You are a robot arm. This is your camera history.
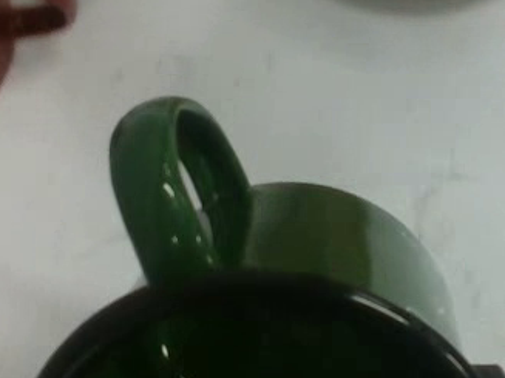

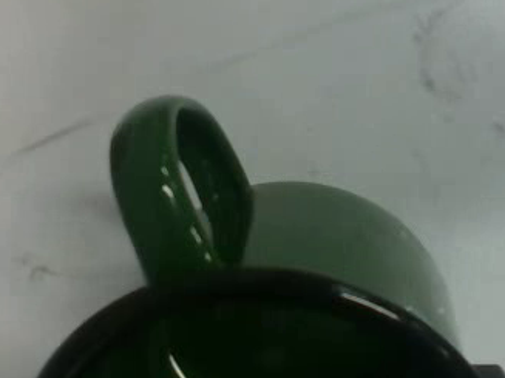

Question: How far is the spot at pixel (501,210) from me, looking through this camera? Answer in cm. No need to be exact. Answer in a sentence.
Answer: It's 25 cm away.

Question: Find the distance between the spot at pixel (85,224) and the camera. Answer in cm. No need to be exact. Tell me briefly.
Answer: Looks like 26 cm.

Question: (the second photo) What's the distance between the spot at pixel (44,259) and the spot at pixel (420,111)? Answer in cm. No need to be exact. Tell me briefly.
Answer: Approximately 11 cm.

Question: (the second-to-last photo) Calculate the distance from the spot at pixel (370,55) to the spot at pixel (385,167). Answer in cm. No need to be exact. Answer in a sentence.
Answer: I get 4 cm.

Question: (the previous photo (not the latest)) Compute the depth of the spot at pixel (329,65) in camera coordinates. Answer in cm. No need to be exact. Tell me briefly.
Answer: Close to 35 cm.

